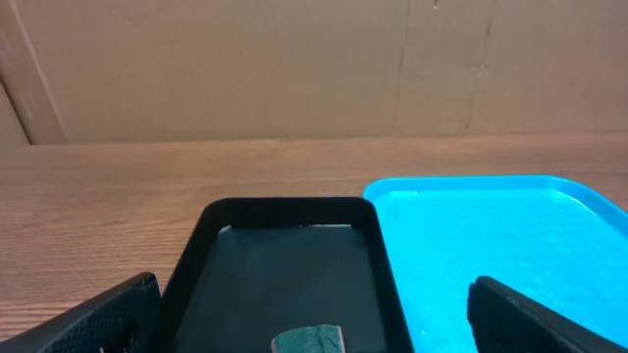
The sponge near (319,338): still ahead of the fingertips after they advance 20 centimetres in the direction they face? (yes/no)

no

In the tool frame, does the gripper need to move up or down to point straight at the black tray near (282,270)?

down

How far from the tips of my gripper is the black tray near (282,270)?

0.231 metres

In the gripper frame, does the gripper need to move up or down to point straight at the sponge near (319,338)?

down

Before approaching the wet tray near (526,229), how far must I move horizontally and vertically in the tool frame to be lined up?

right by 0.245 metres, down by 0.144 metres

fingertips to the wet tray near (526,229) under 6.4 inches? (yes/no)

no

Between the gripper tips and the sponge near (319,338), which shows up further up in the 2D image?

the gripper tips

